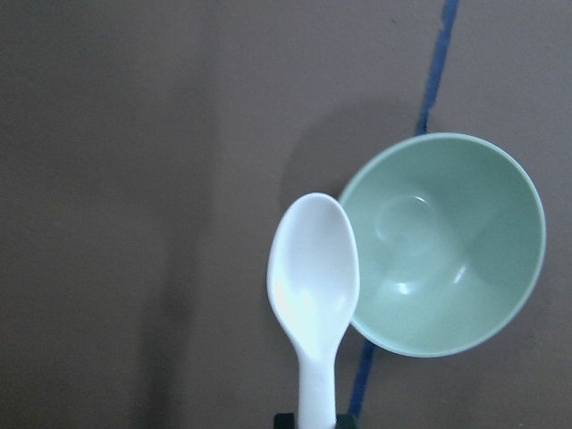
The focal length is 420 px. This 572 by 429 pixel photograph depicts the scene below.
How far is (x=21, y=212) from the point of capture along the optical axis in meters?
0.276

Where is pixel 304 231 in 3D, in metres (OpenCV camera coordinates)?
(0.007, 0.006, 0.170)

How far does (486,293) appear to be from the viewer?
0.933 ft

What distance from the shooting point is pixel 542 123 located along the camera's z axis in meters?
0.307

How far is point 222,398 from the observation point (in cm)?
30.3

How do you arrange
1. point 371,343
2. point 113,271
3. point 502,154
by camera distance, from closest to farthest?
point 502,154, point 113,271, point 371,343

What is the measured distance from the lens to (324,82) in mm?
287

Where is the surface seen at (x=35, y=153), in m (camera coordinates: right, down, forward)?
(-0.165, -0.042, 0.272)

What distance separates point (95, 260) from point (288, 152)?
0.501 ft

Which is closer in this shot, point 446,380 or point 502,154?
point 502,154

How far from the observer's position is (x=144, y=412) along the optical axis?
299mm

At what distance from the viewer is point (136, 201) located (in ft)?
0.923

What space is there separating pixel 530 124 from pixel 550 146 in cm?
2.3

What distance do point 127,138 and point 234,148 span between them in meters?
0.071

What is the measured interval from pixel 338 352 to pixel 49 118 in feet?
0.846

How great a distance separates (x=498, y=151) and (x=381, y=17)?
0.121 m

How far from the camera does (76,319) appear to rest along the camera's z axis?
0.286 m

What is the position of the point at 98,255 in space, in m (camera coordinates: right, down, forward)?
(-0.128, 0.026, 0.283)

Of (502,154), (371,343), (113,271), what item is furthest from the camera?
(371,343)

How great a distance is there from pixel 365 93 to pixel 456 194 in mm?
94

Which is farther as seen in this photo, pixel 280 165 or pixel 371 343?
pixel 371 343

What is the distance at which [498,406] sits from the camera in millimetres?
326
